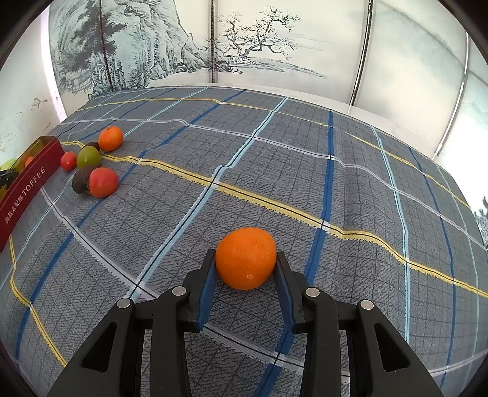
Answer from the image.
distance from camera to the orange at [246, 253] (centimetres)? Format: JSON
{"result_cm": 10.3}
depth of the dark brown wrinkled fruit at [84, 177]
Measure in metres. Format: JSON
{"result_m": 0.149}
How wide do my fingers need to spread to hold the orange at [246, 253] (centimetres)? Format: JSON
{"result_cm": 3.6}
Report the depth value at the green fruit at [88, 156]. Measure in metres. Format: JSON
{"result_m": 0.171}
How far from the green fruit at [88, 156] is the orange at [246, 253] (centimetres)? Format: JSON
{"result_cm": 22.9}
